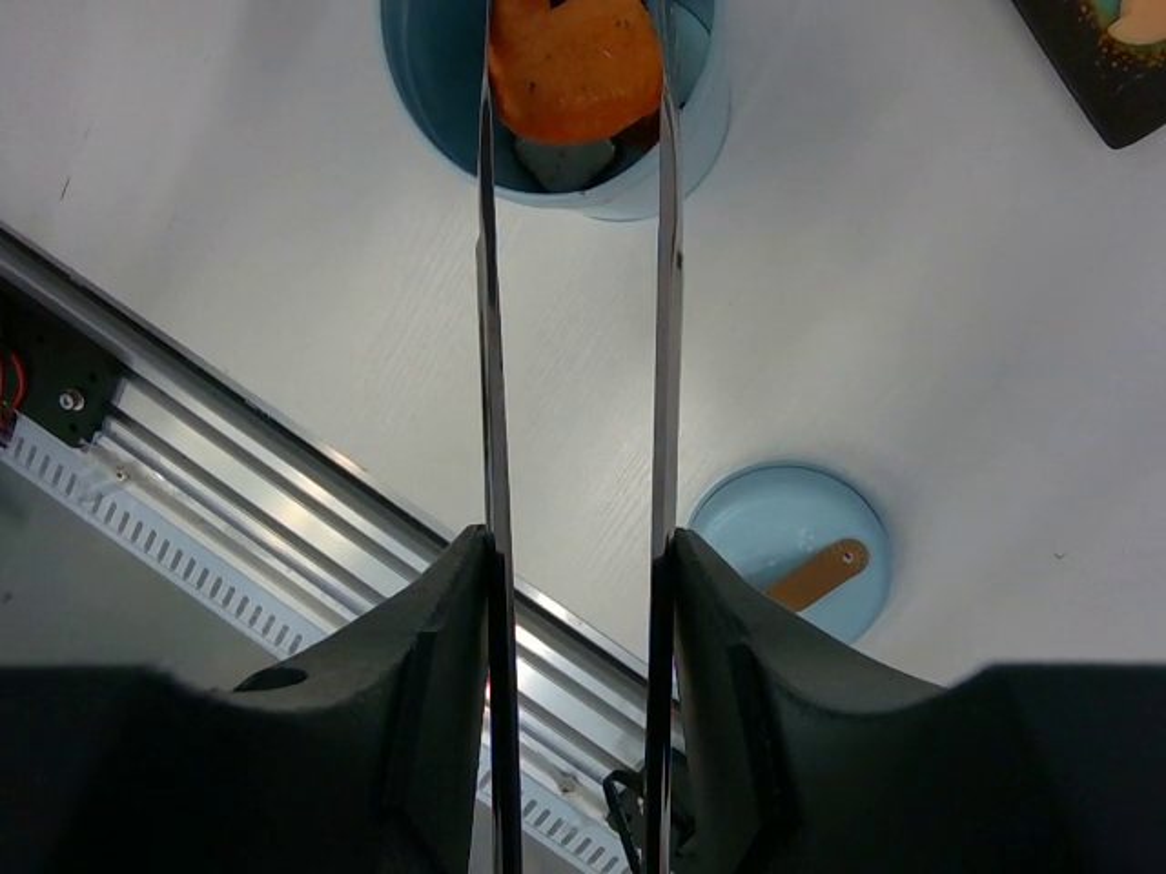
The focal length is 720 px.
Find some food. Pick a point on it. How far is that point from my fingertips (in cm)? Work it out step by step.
Where the fingertips would meet: at (581, 537), depth: about 14.9 cm
Food: at (576, 68), depth: about 18.5 cm
Ahead = object depth - fingertip depth = 18.5 - 14.9 = 3.6 cm
Right of the fingertips: about -0.2 cm
Down from the fingertips: about -11.8 cm
Total distance = sqrt(ahead^2 + right^2 + down^2) = sqrt(3.6^2 + (-0.2)^2 + (-11.8)^2) = 12.3 cm
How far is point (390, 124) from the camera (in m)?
0.372
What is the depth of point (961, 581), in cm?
37.6
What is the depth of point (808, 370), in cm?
36.4
